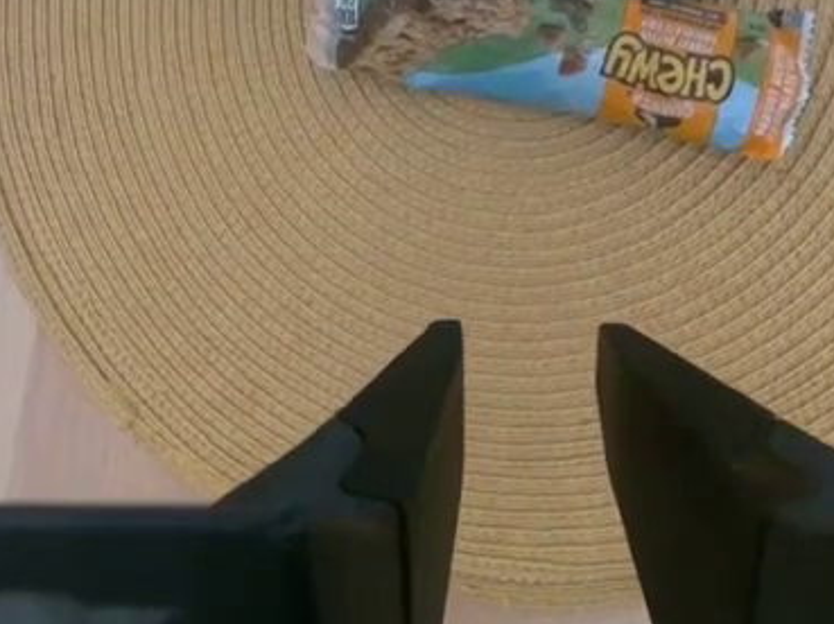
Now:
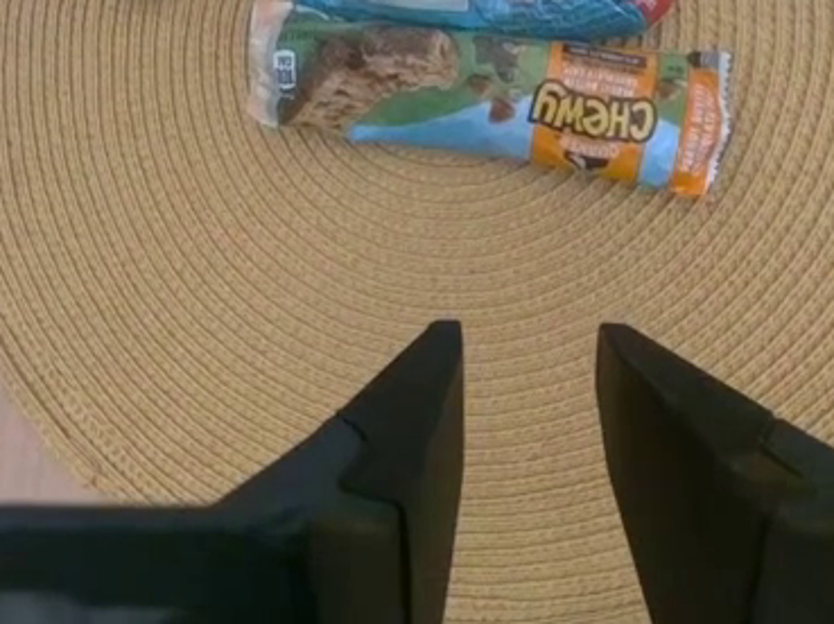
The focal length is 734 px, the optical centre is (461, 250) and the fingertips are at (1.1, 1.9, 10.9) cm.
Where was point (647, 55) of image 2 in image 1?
[727, 11]
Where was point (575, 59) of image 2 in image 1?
[653, 12]
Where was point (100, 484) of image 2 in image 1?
[137, 428]
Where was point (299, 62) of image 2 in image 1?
[362, 2]
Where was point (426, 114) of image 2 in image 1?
[491, 63]
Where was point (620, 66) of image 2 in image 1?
[700, 21]
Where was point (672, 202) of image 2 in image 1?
[742, 167]
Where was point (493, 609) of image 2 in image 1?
[534, 571]
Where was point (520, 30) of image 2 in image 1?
out of view
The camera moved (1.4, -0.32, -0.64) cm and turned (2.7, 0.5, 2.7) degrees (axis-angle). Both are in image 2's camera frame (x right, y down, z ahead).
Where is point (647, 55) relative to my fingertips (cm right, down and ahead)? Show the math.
Same point in image 1: (727, 11)
Lens distortion: small
With the camera's turn undone = (727, 11) rotated by (-2.7, -0.5, -2.7) degrees = (705, 38)
Parallax in x = 705 − 647 = 58 px
Pixels from centre = 705 − 461 = 244 px
Depth = (focal length × move right − pixels from centre × move ahead) ÷ parallax = (734 × 1.4 − 244 × (-0.64)) ÷ 58 = (1027.6 − (-156.16)) ÷ 58 = 1183.76 ÷ 58 = 20.4 cm
Right of the camera = (x − centre x) × depth ÷ focal length = (647 − 461) × 20.4 ÷ 734 = 5.2 cm
Down from the camera = (y − centre y) × depth ÷ focal length = (55 − 250) × 20.4 ÷ 734 = -5.4 cm
Offset = (right, down, depth) − fingertips = (5.2, -5.4, 20.4) − (1.1, 1.9, 10.9) = (4.1, -7.3, 9.5) cm
Is that point where the fingertips would close? no
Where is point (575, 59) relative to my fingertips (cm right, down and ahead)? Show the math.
Same point in image 1: (653, 12)
Lens distortion: small
With the camera's turn undone = (653, 12) rotated by (-2.7, -0.5, -2.7) degrees = (633, 42)
Parallax in x = 633 − 575 = 58 px
Pixels from centre = 633 − 461 = 172 px
Depth = (focal length × move right − pixels from centre × move ahead) ÷ parallax = (734 × 1.4 − 172 × (-0.64)) ÷ 58 = (1027.6 − (-110.08)) ÷ 58 = 1137.68 ÷ 58 = 19.6 cm
Right of the camera = (x − centre x) × depth ÷ focal length = (575 − 461) × 19.6 ÷ 734 = 3.0 cm
Down from the camera = (y − centre y) × depth ÷ focal length = (59 − 250) × 19.6 ÷ 734 = -5.1 cm
Offset = (right, down, depth) − fingertips = (3.0, -5.1, 19.6) − (1.1, 1.9, 10.9) = (1.9, -7.0, 8.7) cm
Is that point where the fingertips would close? no
